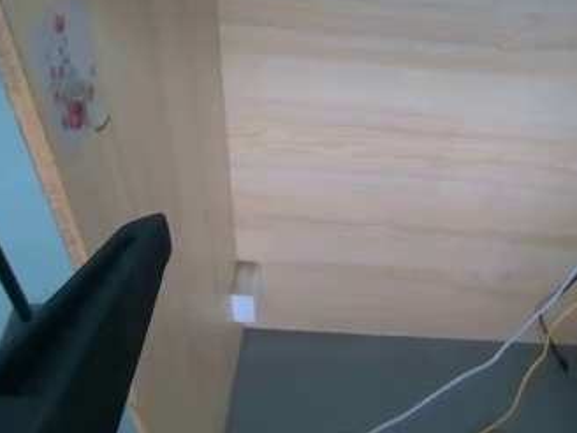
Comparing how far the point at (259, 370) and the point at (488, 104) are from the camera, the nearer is the point at (488, 104).
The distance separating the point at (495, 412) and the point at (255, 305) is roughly 488 mm.
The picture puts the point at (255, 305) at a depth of 1028 mm.
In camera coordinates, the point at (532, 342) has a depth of 1155 mm.
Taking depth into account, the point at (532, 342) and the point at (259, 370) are 551 mm apart.
